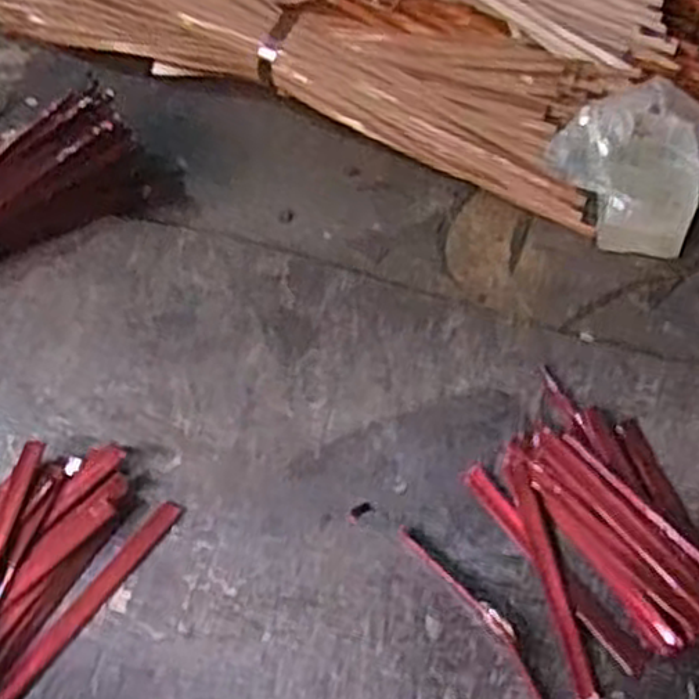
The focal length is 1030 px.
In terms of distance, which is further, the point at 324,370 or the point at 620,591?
the point at 324,370

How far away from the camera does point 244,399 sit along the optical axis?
651mm

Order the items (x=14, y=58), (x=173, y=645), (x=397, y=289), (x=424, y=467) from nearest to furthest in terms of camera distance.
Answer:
(x=173, y=645)
(x=424, y=467)
(x=397, y=289)
(x=14, y=58)

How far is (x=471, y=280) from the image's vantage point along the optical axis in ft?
2.36

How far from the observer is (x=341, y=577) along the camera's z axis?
593 millimetres

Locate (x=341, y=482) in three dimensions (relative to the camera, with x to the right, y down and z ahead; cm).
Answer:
(-0.5, 8.1, 62.5)

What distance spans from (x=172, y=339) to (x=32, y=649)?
0.21 m

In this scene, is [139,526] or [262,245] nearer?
[139,526]

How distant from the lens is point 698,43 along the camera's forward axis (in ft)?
2.84

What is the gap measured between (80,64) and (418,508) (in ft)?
1.61

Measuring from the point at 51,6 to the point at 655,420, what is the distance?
59.6 cm

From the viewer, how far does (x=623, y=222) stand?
73.7 centimetres

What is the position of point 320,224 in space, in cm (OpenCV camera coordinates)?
(-2.1, -9.0, 74.5)

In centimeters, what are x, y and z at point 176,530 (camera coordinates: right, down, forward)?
(-10.3, 10.8, 60.8)

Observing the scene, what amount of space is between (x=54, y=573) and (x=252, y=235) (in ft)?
0.90

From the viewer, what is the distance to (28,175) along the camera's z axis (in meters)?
0.70

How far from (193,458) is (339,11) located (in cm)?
41.9

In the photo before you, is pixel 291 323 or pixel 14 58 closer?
pixel 291 323

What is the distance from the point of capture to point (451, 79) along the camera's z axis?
2.670ft

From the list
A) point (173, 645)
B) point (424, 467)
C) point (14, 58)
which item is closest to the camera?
point (173, 645)

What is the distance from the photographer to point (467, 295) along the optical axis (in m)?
0.71

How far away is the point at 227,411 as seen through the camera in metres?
0.65

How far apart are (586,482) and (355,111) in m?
0.36
